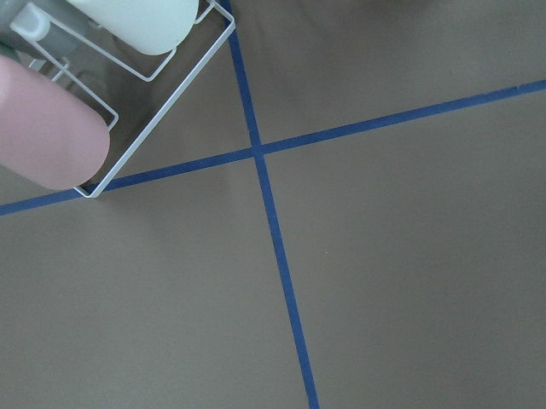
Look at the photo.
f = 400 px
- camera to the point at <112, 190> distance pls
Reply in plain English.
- The depth at the point at <112, 190> is 40.7 cm.
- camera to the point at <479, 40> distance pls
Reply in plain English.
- The depth at the point at <479, 40> is 40.0 cm.
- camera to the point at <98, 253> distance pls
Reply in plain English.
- The depth at the point at <98, 253> is 40.7 cm.
